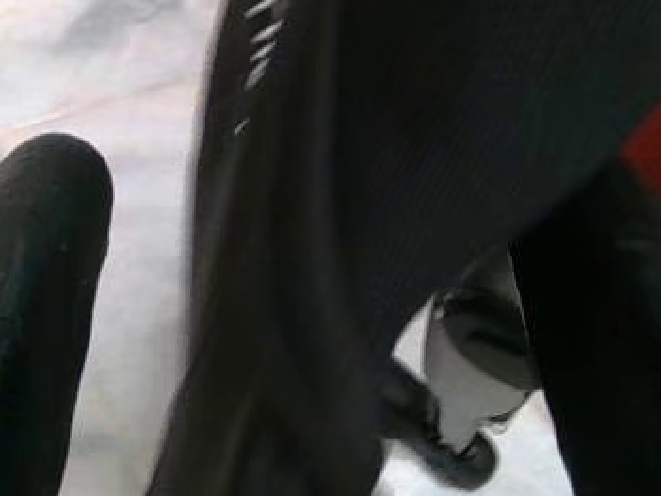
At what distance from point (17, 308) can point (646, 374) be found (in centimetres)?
5.5

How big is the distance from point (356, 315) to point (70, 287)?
0.03 meters

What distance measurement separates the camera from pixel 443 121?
69 millimetres

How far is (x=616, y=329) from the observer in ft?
0.24

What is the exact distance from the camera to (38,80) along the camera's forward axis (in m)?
0.83

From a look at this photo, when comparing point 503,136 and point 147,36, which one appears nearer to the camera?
point 503,136

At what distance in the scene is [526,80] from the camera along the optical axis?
0.224 feet

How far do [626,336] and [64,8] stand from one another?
920 mm

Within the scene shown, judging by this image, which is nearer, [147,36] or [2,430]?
[2,430]

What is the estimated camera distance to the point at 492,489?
0.80 meters

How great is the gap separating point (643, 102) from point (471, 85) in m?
0.02

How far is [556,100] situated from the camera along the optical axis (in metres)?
0.07

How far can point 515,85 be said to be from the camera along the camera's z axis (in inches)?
2.68

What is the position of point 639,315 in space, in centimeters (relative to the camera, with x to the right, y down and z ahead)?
(2.7, 0.6, 7.0)

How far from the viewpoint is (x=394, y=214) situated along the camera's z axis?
72 millimetres

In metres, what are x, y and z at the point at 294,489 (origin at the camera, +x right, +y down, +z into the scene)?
(-0.004, 0.023, 0.075)

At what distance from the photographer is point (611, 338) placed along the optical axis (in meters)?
0.07

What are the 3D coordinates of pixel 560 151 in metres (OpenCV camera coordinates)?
(0.021, -0.009, 0.071)

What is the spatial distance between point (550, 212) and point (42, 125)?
82.3 centimetres

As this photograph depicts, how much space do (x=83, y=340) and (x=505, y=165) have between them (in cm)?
5.0

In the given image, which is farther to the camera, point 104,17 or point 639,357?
point 104,17
